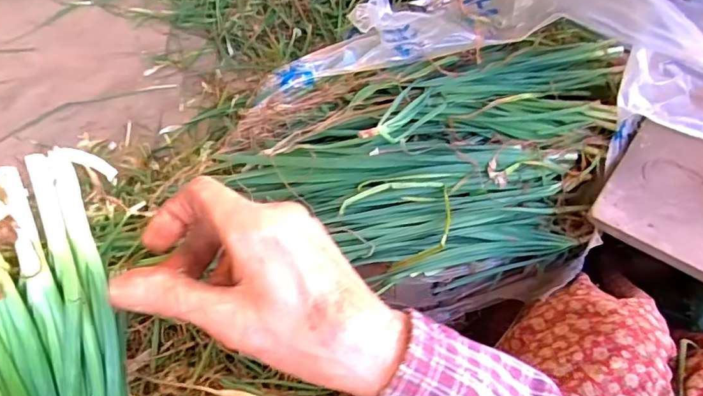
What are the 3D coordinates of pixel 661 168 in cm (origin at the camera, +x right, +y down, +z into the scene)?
(34.3, -3.2, 55.0)

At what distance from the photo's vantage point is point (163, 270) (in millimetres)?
221

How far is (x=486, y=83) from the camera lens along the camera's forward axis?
27.87 inches

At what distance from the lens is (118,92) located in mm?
1290

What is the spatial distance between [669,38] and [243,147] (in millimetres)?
506

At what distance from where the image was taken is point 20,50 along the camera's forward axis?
4.679ft

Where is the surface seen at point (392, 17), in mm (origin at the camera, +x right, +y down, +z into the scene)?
(60, -267, 753)

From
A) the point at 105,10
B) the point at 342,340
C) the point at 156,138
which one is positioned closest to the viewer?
the point at 342,340

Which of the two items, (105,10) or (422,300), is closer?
(422,300)

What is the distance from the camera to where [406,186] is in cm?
55.1

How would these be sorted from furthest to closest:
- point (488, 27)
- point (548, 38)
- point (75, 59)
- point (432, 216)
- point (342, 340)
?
1. point (75, 59)
2. point (548, 38)
3. point (488, 27)
4. point (432, 216)
5. point (342, 340)

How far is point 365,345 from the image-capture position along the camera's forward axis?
8.23 inches

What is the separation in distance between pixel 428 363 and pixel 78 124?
4.135ft

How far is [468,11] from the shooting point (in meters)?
0.729

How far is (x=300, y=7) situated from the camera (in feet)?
4.451

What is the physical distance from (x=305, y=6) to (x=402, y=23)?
2.329 feet

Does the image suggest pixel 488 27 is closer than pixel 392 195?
No

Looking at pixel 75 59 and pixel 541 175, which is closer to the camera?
pixel 541 175

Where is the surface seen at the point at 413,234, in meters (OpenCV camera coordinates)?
(0.065, 0.039, 0.515)

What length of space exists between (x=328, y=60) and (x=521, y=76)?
0.954 ft

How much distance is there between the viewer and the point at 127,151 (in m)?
1.131

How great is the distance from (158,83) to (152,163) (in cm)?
30.7

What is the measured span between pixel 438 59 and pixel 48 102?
109.5cm
